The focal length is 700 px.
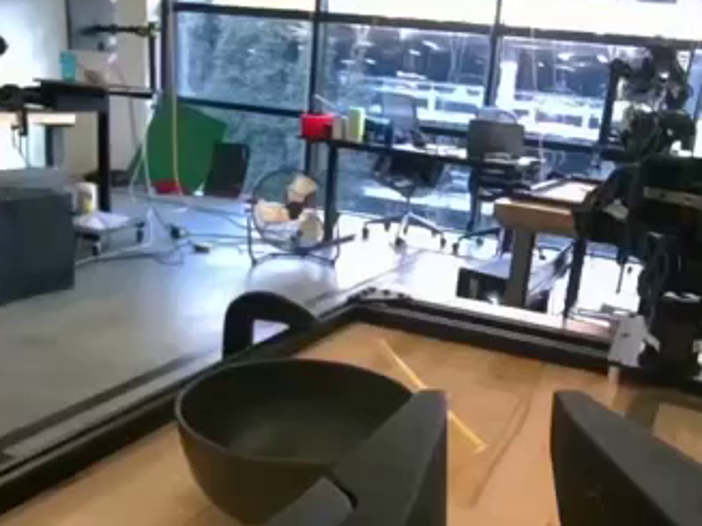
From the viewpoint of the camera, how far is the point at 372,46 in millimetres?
5071

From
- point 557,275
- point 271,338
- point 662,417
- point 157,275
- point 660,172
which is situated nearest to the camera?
point 660,172

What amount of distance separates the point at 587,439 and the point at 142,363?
2934 mm

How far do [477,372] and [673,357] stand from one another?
20.6 centimetres

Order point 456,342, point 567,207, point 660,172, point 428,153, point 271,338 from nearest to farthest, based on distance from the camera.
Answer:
point 660,172 → point 271,338 → point 456,342 → point 567,207 → point 428,153

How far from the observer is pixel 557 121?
4.527m

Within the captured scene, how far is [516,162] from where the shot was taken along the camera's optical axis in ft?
13.424

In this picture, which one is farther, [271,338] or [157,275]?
[157,275]

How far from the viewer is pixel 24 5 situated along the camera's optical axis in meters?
4.655

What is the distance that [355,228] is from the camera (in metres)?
5.069

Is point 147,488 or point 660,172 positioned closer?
point 147,488

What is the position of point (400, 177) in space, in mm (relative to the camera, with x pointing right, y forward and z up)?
(353, 4831, 586)

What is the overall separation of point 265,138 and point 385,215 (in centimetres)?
116.0

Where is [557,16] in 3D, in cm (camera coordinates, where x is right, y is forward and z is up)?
(135.4, 450.8, 161.6)

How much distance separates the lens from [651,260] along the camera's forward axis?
0.680 metres

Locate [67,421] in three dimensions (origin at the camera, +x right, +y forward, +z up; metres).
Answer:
(-0.913, 2.363, -0.521)

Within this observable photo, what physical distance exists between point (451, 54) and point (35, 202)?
2.793 m

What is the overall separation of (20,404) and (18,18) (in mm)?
3069

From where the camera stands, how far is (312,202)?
490.5 cm

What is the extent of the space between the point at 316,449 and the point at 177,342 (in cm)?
272.8

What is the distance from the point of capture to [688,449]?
555 millimetres

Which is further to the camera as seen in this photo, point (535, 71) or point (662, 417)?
point (535, 71)

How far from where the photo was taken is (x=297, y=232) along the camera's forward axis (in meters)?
4.759
